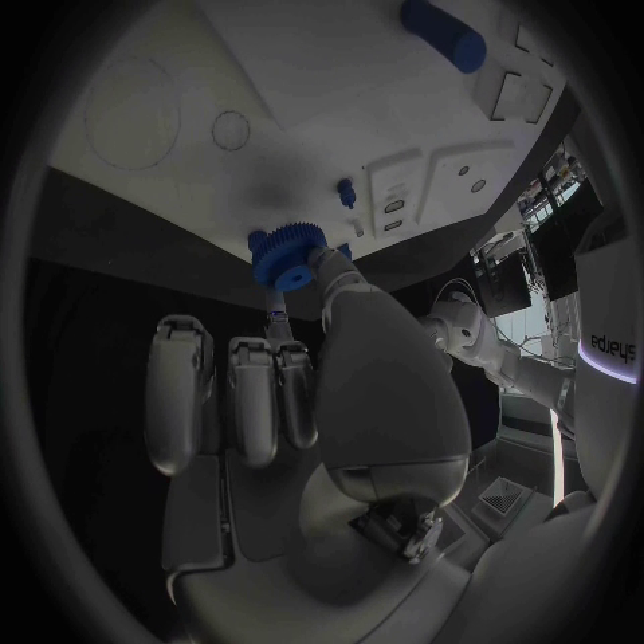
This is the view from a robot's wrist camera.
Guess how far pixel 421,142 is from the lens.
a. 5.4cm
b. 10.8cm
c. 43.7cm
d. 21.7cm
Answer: b
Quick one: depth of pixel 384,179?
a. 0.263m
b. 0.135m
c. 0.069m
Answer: b
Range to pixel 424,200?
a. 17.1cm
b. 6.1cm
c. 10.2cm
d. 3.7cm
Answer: a
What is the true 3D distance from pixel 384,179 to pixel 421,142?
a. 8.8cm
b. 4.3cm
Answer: b
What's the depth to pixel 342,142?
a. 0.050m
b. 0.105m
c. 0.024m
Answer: b
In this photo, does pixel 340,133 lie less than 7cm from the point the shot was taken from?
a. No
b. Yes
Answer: a
